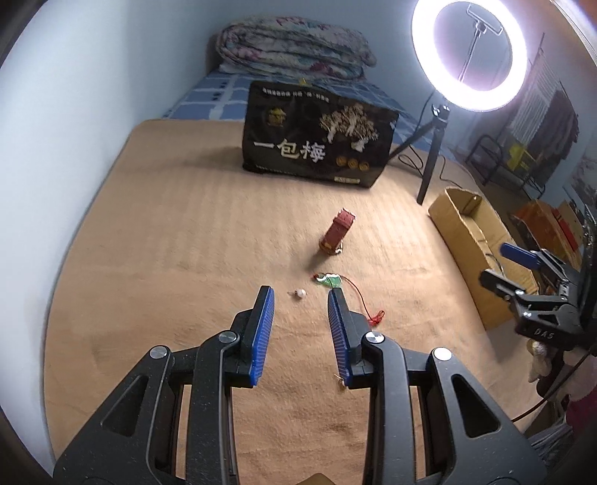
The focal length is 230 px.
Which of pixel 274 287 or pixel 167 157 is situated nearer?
pixel 274 287

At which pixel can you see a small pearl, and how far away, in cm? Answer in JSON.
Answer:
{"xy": [300, 294], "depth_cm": 24.3}

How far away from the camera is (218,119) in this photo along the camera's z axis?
491 millimetres

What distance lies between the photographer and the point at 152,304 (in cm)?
19.7

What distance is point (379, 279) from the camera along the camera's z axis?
0.916ft

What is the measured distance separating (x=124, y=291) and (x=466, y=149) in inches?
105.28

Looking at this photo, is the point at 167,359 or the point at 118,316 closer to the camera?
the point at 167,359

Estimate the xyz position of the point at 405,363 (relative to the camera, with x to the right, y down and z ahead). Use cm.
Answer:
(3.5, 4.3, 6.2)

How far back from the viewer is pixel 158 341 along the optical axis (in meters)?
0.177

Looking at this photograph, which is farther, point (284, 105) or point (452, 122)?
point (452, 122)

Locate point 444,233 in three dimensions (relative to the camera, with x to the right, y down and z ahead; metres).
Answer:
(0.259, -0.004, 0.353)

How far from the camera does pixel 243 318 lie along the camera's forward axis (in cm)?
9.4

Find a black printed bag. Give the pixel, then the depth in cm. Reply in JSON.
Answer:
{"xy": [317, 142], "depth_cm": 33.8}

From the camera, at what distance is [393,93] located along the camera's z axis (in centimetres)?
140.5

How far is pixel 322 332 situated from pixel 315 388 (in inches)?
2.38

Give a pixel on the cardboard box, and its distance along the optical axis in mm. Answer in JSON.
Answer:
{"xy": [463, 254], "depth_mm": 309}

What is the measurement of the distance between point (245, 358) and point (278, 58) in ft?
3.632

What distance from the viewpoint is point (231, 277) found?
0.241 metres

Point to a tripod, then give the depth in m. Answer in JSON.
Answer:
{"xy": [429, 175], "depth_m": 0.400}

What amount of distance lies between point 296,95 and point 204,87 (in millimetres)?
614

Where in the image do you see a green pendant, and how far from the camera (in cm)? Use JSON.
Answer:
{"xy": [328, 280], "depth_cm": 26.5}

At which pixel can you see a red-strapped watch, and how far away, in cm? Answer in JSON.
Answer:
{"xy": [338, 233], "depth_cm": 25.6}

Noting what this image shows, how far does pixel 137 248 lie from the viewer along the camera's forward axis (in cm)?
22.9
